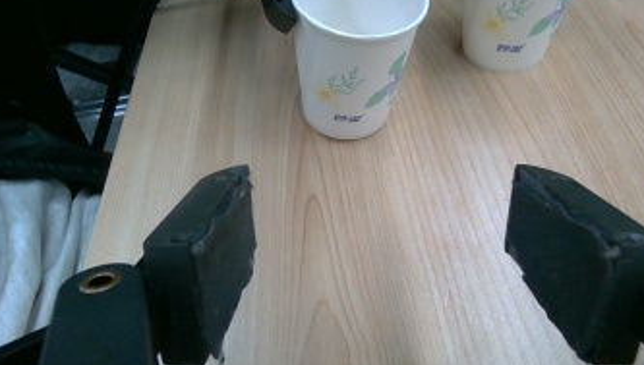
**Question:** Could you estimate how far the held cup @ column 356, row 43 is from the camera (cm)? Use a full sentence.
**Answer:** The camera sees the held cup @ column 356, row 43 at a depth of 18.4 centimeters.

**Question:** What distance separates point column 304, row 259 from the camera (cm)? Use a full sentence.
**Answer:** Point column 304, row 259 is at a depth of 20.9 centimeters.

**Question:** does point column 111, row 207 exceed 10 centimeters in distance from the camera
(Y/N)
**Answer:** Y

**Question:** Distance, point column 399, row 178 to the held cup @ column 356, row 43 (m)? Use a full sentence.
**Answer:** The straight-line distance between point column 399, row 178 and the held cup @ column 356, row 43 is 0.078 meters.

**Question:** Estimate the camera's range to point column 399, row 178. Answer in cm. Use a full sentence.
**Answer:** Point column 399, row 178 appears at a camera distance of 22.6 centimeters.

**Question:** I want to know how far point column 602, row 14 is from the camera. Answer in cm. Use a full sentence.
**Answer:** The depth of point column 602, row 14 is 27.3 centimeters.

